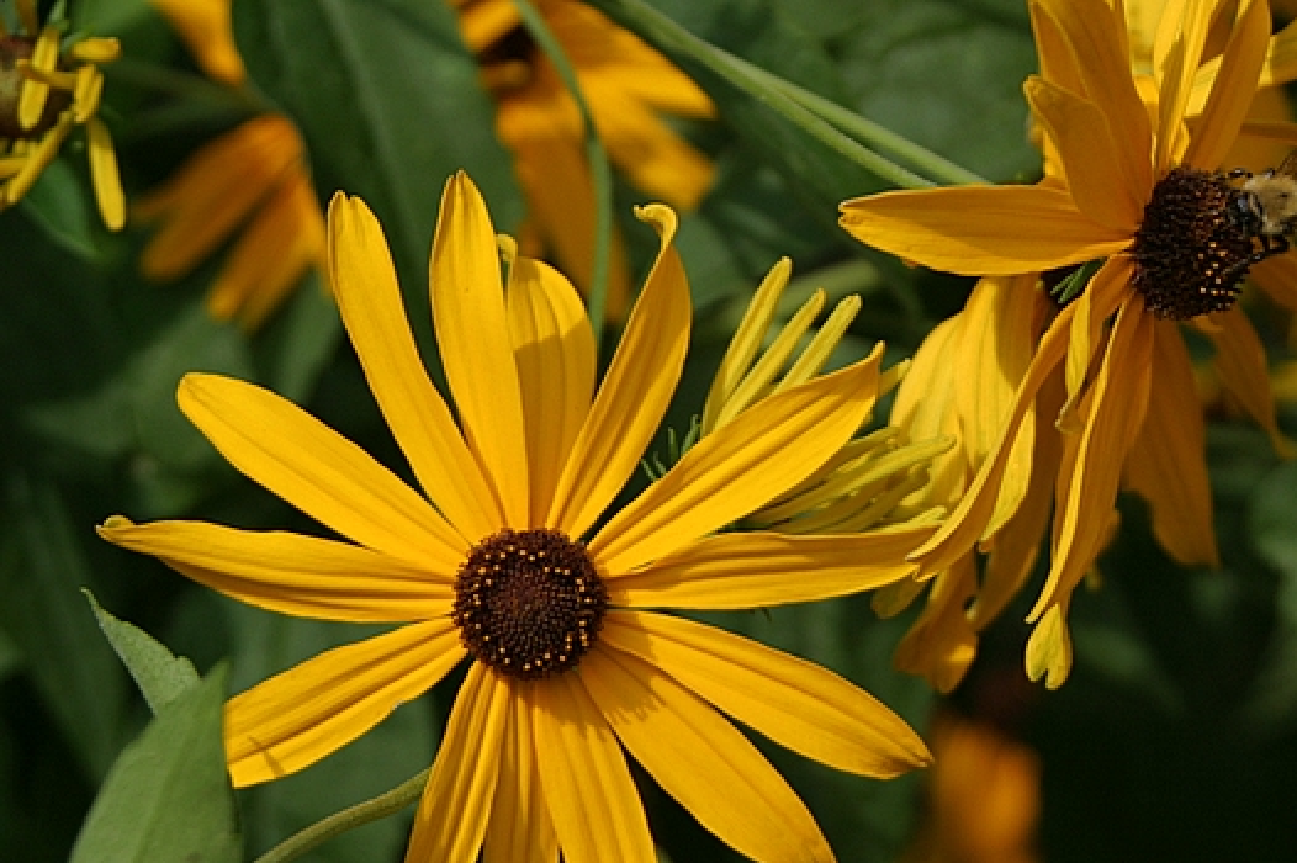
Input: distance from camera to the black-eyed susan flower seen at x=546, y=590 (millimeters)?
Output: Roughly 300 millimeters.
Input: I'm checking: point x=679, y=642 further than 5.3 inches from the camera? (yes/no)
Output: Yes.
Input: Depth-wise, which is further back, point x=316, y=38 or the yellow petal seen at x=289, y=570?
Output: Point x=316, y=38.
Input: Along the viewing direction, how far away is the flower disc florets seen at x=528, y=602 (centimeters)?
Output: Roughly 29.7 centimeters.
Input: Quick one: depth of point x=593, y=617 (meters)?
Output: Roughly 0.305 meters.
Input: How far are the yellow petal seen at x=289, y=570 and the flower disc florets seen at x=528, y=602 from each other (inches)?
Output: Roughly 1.0 inches.
